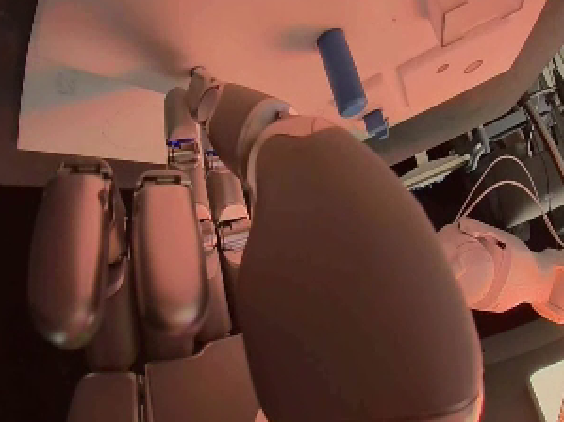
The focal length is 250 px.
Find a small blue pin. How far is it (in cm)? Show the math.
Location: (342, 74)
Endpoints: (327, 31), (355, 115)
Size in the image = √((355 - 327)² + (115 - 31)²) = 89 px
Real size ≈ 4.1 cm
Distance = focal length · real size / size in the image = 250 · 4.1 / 89 = 11.5 cm
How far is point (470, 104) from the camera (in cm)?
36.1
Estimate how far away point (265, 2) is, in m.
0.11
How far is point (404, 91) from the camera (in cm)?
23.6
